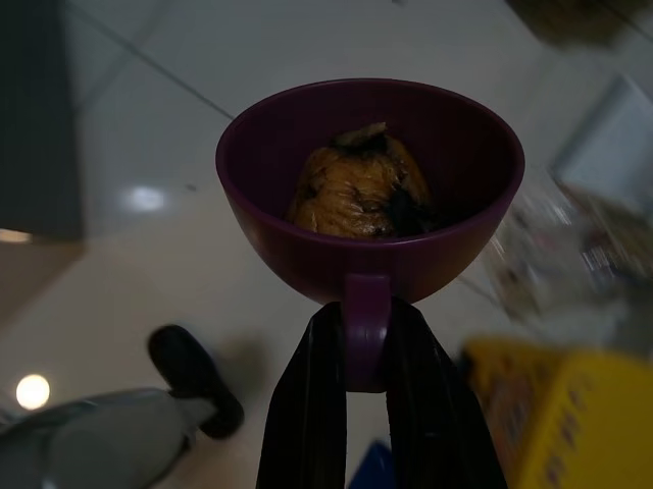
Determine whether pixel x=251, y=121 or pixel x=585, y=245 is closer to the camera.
Pixel x=251, y=121.
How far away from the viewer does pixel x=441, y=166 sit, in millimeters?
About 159 mm.
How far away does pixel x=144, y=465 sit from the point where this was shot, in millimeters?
About 337 mm.
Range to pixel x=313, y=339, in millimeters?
About 87 mm.
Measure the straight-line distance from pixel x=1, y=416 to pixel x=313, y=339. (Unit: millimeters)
About 735 mm.
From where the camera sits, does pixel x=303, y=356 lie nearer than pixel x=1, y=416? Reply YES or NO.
YES.
